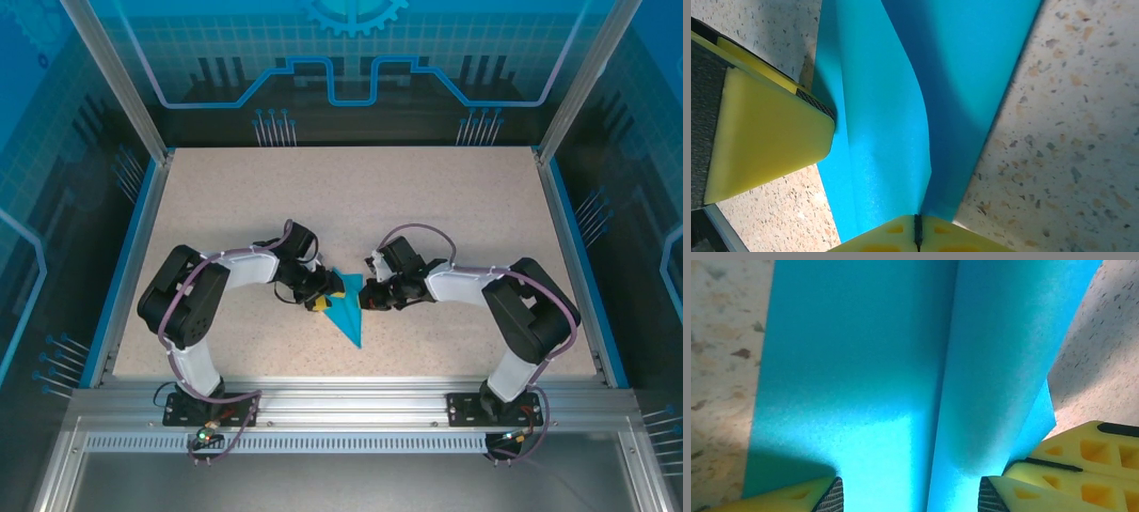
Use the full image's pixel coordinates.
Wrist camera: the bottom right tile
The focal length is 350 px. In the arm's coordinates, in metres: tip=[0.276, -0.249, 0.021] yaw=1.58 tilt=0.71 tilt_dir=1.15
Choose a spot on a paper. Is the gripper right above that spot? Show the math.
Paper: at (877, 330)
Where the gripper would land: (884, 463)
Gap right in the image: about 0.001 m
Gap up in the image: about 0.047 m
Image right, in the arm's axes = (cos(yaw), sin(yaw)) = (cos(1.58), sin(1.58)) = (-0.009, 1.000)
Image up, in the arm's axes = (-sin(yaw), cos(yaw)) = (-1.000, -0.009)
Move = gap right * image right + gap up * image up = 0.001 * (-0.009, 1.000) + 0.047 * (-1.000, -0.009) = (-0.047, 0.001) m
New position = tip + move = (0.276, -0.249) + (-0.047, 0.001) = (0.229, -0.248) m
Distance to move = sqrt((-0.047)^2 + 0.001^2) = 0.047 m
Lined up (within 0.02 m)? 0.047 >= 0.02, so no
